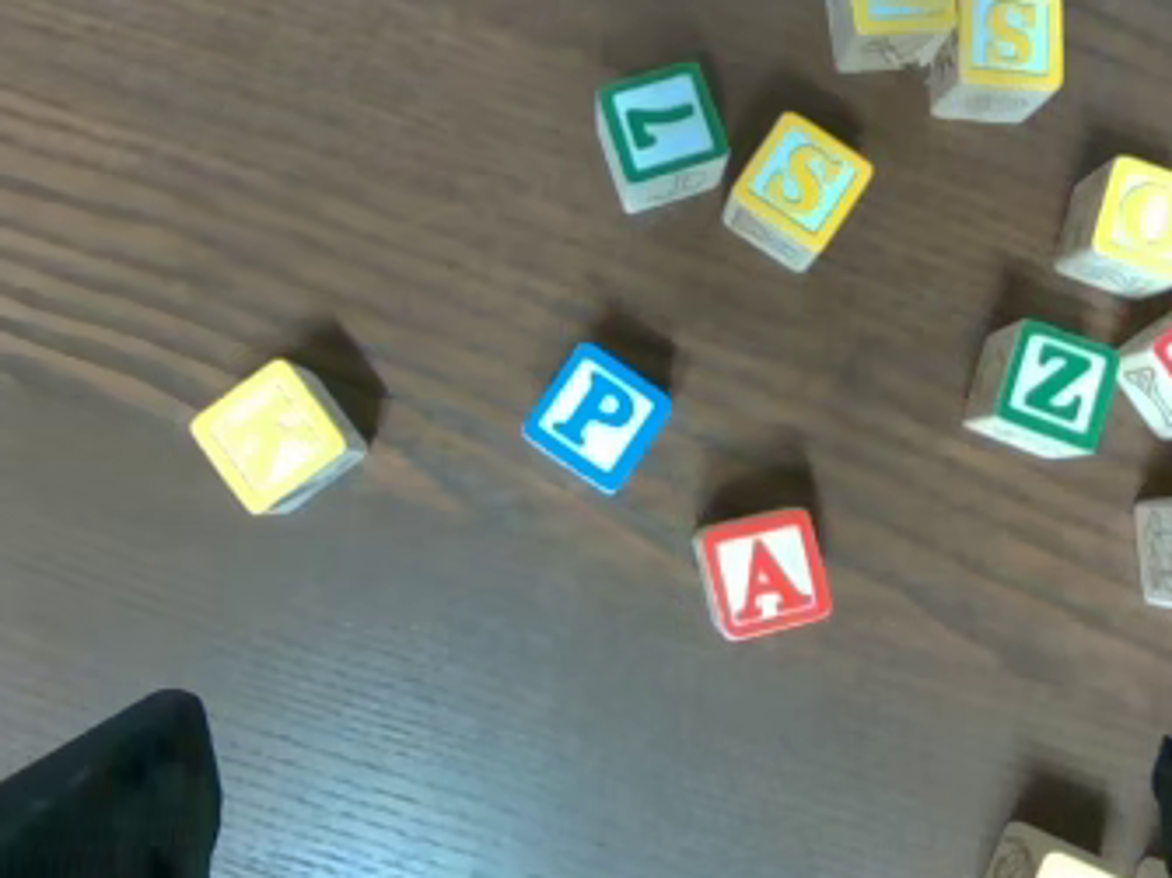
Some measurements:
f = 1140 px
Query: With the yellow-topped cube at <893, 5> as the fixed target, is the yellow cube at <799, 187> moved down or up in the image?
[A] up
[B] down
Result: A
Query: Is the yellow cube at <799, 187> narrow enough for the fingers, given they open to 5 cm?
[A] No
[B] Yes
Result: B
